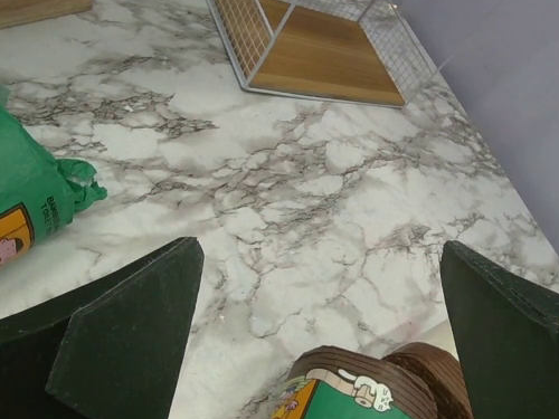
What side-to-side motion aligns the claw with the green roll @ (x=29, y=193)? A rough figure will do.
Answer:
left by 0.17 m
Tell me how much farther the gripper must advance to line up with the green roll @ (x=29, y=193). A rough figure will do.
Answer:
0.08 m
